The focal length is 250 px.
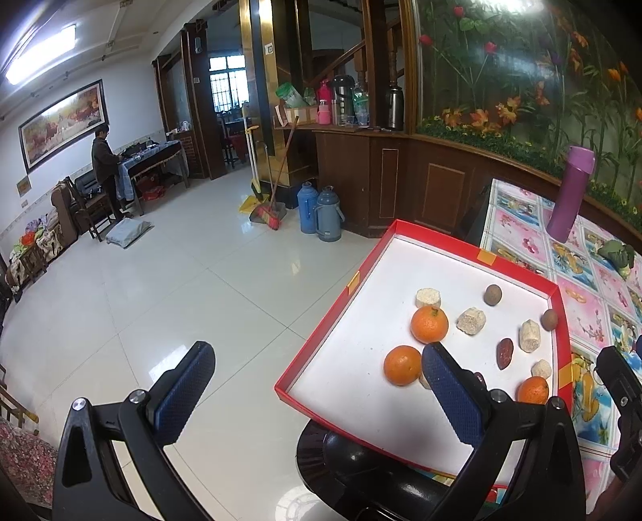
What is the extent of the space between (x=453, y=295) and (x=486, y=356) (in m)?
0.083

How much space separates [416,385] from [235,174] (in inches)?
141.75

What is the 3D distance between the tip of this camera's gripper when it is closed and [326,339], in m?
0.092

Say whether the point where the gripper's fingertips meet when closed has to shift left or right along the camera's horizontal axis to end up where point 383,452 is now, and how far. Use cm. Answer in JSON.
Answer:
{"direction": "right", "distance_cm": 4.3}

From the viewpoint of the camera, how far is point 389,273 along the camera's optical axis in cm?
28.1

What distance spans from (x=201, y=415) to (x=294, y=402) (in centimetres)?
99.7

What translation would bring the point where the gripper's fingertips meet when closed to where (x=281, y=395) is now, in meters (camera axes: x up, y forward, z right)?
(-0.054, 0.030, -0.027)

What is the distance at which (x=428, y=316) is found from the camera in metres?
0.195

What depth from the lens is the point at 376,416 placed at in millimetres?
163

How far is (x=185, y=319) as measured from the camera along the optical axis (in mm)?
1269

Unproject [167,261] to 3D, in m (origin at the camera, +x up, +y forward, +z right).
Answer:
(0.078, 1.720, -1.208)

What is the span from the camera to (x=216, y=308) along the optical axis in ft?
4.356

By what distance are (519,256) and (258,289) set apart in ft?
4.318

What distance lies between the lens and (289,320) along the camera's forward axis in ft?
4.068

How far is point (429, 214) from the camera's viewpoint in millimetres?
1465

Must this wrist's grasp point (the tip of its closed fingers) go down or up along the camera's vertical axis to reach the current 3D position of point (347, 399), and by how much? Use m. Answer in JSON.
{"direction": "down", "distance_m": 0.067}

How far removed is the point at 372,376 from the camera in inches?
7.45

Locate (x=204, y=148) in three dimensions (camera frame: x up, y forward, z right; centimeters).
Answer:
(174.0, 292.6, -161.2)

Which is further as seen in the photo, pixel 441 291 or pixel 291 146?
pixel 291 146

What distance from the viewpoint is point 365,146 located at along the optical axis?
4.317 ft

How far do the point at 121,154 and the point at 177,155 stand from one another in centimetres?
92.0

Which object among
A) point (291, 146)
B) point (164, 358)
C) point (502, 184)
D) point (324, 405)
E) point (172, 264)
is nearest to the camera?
point (324, 405)

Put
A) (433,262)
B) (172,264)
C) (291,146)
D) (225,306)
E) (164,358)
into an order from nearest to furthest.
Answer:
(433,262) → (164,358) → (225,306) → (172,264) → (291,146)

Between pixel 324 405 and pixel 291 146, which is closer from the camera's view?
pixel 324 405

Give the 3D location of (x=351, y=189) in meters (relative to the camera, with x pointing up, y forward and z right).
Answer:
(0.544, 1.573, 0.216)

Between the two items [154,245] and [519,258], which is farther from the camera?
[154,245]

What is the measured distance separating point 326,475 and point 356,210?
162.6 centimetres
